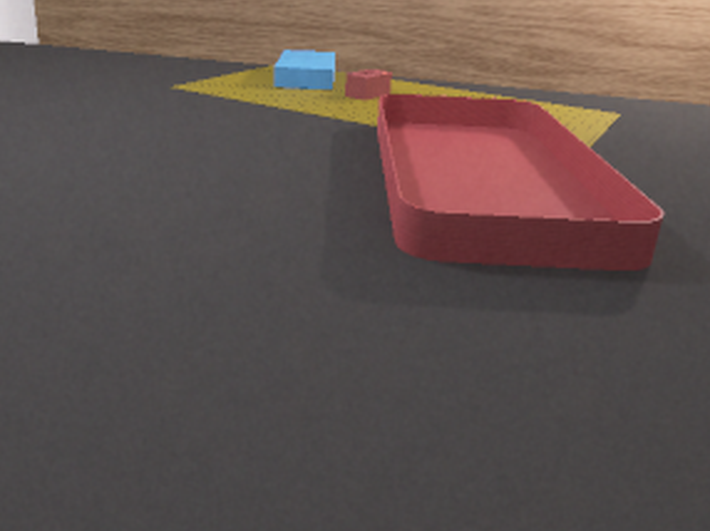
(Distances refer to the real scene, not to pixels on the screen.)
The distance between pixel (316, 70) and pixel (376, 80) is 93 millimetres.
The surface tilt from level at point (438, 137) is 0°.
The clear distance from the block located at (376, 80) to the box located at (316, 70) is 37 millimetres.
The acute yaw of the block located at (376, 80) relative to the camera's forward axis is 35°.
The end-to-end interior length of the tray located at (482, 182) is 381 millimetres.
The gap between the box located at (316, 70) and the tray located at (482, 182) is 195 millimetres.
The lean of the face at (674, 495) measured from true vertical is 90°.
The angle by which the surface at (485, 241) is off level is 90°.
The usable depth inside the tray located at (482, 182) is 35 millimetres.
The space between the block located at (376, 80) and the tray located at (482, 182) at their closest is 125 millimetres.
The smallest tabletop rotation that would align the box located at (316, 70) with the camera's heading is 2°.
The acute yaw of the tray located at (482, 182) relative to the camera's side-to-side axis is 89°.
